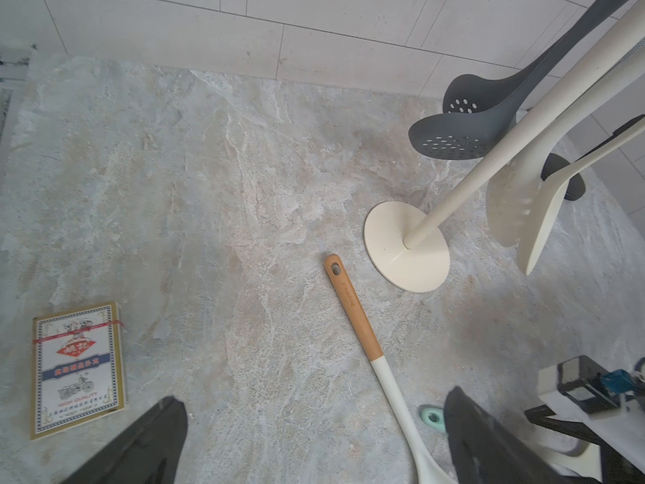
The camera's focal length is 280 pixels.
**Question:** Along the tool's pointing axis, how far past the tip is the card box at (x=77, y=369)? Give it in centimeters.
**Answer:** 9.7 centimeters

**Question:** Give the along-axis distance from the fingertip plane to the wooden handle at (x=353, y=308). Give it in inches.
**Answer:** 7.6 inches

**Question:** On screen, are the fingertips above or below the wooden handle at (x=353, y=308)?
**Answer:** below

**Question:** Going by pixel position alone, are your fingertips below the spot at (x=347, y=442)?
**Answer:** no

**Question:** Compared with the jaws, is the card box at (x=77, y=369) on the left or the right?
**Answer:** left

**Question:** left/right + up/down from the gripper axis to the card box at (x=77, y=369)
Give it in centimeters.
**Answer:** left by 19.4 centimeters / down by 9.6 centimeters

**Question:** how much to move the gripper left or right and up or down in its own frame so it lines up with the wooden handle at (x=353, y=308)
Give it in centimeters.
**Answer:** right by 4.1 centimeters / down by 11.6 centimeters

